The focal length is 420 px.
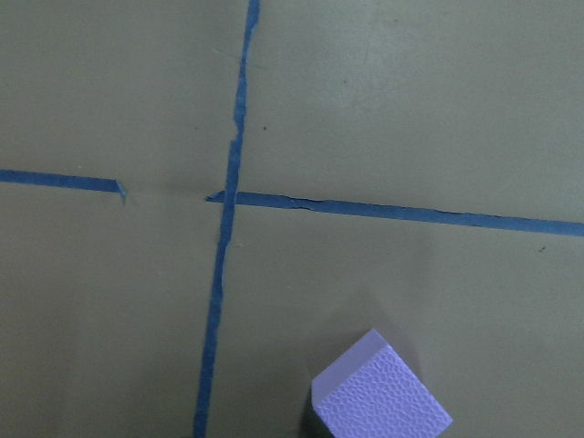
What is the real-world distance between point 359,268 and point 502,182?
0.130 meters

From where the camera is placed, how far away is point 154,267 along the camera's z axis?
328 mm

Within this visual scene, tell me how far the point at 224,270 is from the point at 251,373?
8.0cm

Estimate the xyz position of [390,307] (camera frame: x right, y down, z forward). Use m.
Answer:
(0.074, 0.068, 0.321)

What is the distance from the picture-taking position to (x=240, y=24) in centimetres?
34.5

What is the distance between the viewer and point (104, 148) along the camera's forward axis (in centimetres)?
33.8

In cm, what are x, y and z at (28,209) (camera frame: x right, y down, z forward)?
(-21.0, -0.7, 33.4)

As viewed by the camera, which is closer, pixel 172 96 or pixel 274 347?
pixel 274 347

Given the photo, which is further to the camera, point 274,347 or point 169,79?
point 169,79

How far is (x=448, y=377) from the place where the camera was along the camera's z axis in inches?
12.42

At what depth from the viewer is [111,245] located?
1.084ft

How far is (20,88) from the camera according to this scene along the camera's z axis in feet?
1.130

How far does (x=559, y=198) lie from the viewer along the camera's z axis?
326mm

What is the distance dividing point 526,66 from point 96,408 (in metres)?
0.429

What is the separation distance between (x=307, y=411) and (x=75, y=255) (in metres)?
0.216

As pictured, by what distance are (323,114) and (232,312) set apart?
0.171 m

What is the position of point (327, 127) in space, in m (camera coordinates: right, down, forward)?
(0.027, -0.072, 0.335)

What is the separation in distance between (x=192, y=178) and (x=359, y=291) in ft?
0.518

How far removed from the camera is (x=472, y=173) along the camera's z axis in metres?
0.329

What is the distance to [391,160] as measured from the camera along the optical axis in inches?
13.05
